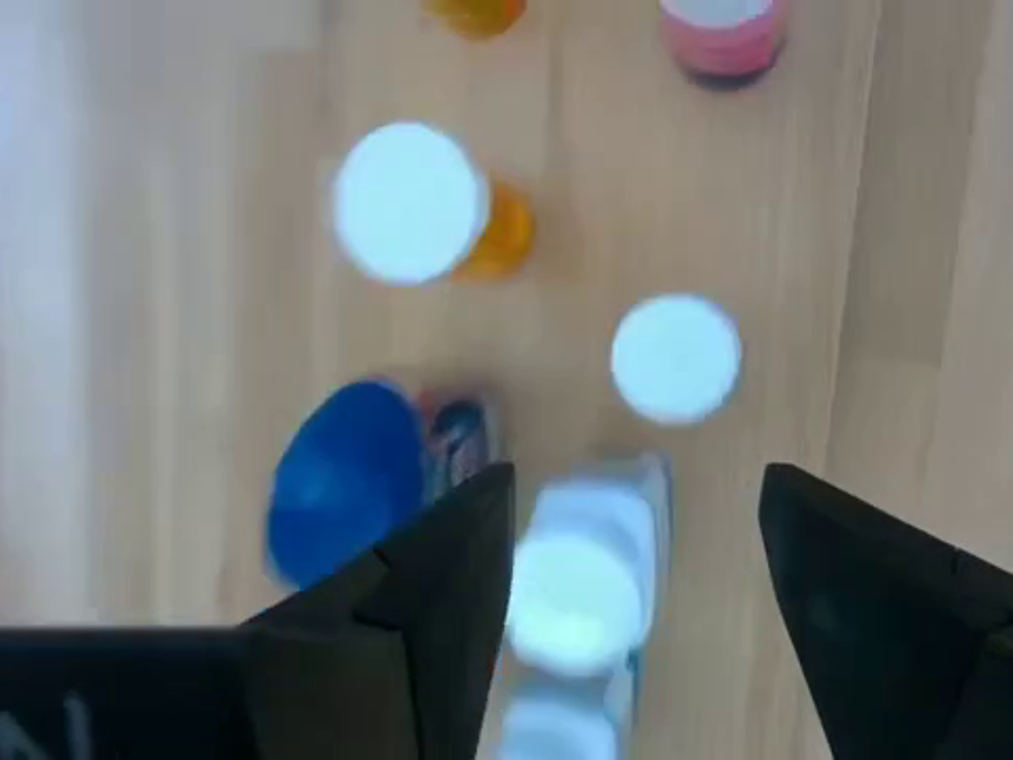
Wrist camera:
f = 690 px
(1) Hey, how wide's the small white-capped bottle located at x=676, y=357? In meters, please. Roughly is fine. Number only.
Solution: 0.03
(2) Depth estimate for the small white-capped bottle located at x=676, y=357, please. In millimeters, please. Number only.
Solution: 179
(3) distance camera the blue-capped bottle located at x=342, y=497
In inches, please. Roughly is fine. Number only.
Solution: 7
